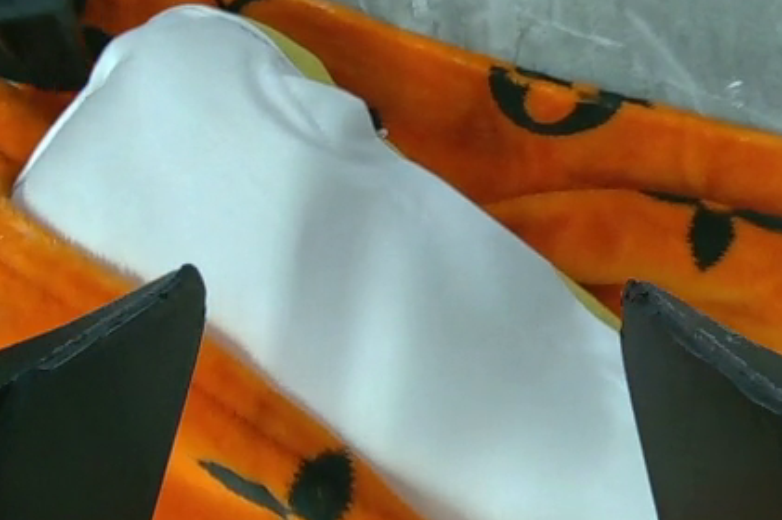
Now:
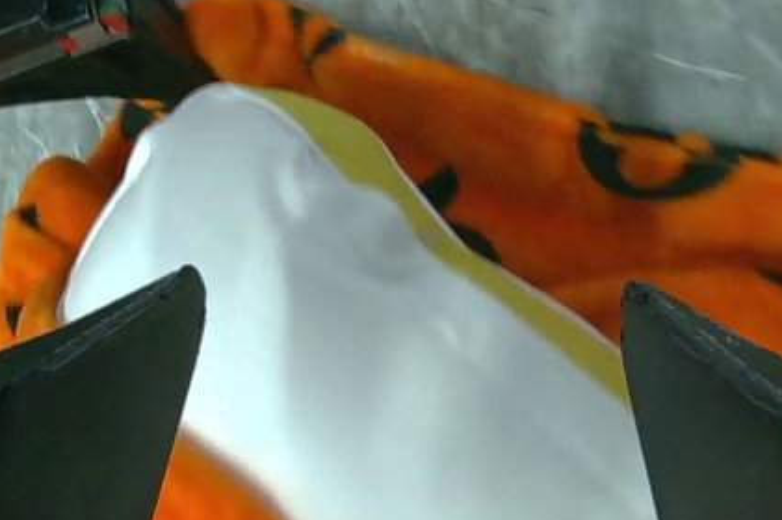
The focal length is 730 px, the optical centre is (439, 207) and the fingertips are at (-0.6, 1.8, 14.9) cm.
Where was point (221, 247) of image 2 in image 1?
[208, 124]
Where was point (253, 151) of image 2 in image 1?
[232, 52]
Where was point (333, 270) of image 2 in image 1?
[312, 154]
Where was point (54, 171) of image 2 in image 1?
out of view
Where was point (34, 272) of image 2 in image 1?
out of view
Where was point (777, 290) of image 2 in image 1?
[653, 203]
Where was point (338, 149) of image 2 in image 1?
[303, 64]
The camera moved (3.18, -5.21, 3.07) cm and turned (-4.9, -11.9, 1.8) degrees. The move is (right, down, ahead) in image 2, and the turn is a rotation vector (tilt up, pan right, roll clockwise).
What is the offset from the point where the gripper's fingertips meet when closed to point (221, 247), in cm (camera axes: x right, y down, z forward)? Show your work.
In image 1: (208, 124)
Lens distortion: small
Corrected for the turn = (208, 124) rotated by (4.9, 11.9, -1.8) degrees = (362, 70)
Shift in y = 70 - 247 = -177 px
Pixels from centre = 70 - 207 = -137 px
Depth = (focal length * move down - pixels from centre * move ahead) / shift = (730 * (-5.21) - (-137) * 3.07) / (-177) = (-3803.3 - (-420.59)) / (-177) = -3382.71 / (-177) = 19.1 cm
Right of the camera = (x - centre x) * depth / focal length = (221 - 439) * 19.1 / 730 = -5.7 cm
Down from the camera = (y - centre y) * depth / focal length = (247 - 207) * 19.1 / 730 = 1.0 cm
From the fingertips = (right, down, depth) - fingertips = (-5.7, 1.0, 19.1) - (-0.6, 1.8, 14.9) = (-5.1, -0.8, 4.2) cm
Between the fingers? no
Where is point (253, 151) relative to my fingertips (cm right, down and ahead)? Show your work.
In image 1: (232, 52)
Lens distortion: small
Corrected for the turn = (232, 52) rotated by (4.9, 11.9, -1.8) degrees = (381, -4)
Shift in y = -4 - 151 = -155 px
Pixels from centre = -4 - 207 = -211 px
Depth = (focal length * move down - pixels from centre * move ahead) / shift = (730 * (-5.21) - (-211) * 3.07) / (-155) = (-3803.3 - (-647.77)) / (-155) = -3155.53 / (-155) = 20.4 cm
Right of the camera = (x - centre x) * depth / focal length = (253 - 439) * 20.4 / 730 = -5.2 cm
Down from the camera = (y - centre y) * depth / focal length = (151 - 207) * 20.4 / 730 = -1.6 cm
From the fingertips = (right, down, depth) - fingertips = (-5.2, -1.6, 20.4) - (-0.6, 1.8, 14.9) = (-4.6, -3.4, 5.5) cm
Between the fingers? no
